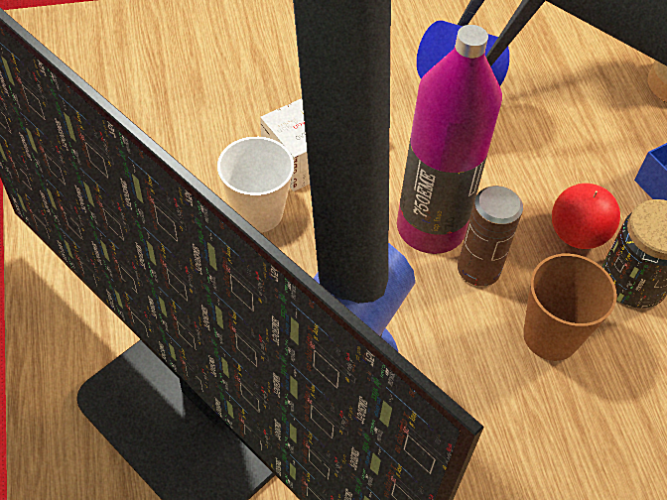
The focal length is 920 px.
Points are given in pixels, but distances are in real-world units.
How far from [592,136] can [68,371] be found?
2.438 feet

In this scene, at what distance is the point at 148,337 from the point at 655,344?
1.893 feet

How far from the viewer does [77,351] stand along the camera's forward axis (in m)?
1.024

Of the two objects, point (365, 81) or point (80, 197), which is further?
point (80, 197)

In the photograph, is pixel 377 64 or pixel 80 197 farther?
pixel 80 197

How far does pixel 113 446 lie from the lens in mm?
958

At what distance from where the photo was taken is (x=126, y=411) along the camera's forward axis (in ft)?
3.199

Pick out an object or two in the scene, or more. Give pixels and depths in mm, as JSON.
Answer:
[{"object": "monitor", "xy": [199, 304], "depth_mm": 730}, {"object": "bottle", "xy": [449, 145], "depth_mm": 960}, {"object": "can", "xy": [489, 235], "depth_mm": 1009}, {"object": "jar", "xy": [651, 252], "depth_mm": 1002}]

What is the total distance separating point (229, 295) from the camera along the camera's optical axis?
66.4cm

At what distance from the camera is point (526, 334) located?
104.1 centimetres

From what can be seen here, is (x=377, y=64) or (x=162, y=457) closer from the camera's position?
(x=377, y=64)

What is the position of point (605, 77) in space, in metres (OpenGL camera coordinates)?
(0.390, 0.246, -1.311)

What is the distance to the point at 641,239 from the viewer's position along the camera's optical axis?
100.4 centimetres

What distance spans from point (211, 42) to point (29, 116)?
586 mm

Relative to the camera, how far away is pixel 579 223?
108.3 centimetres

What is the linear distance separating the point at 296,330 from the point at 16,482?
48.0 cm

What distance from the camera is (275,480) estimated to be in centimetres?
94.8

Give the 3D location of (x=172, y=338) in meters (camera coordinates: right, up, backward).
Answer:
(-0.150, -0.083, -0.852)
